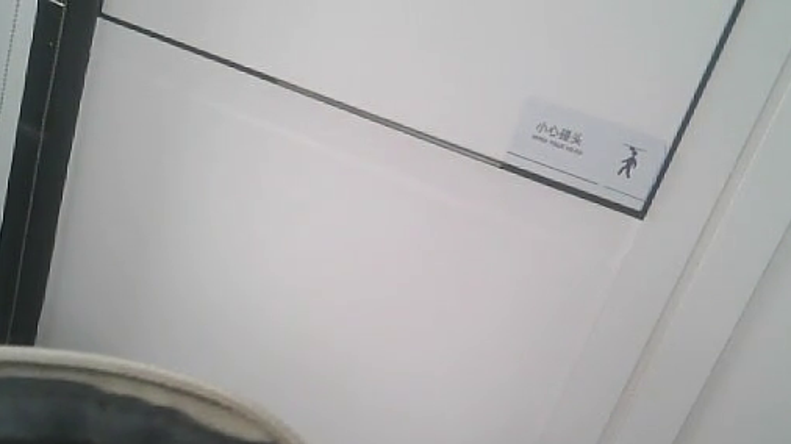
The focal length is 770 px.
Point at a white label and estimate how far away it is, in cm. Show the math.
Pixel: (607, 160)
Edges: (518, 127), (656, 177)
Span in the image = √((656 − 518)² + (177 − 127)²) = 147 px
Physical span ≈ 13.4 cm
Depth = focal length × physical span / span in the image = 770 × 13.4 / 147 = 70.2 cm
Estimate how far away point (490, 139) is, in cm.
75.2
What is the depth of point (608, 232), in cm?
73.6
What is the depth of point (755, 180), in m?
0.68
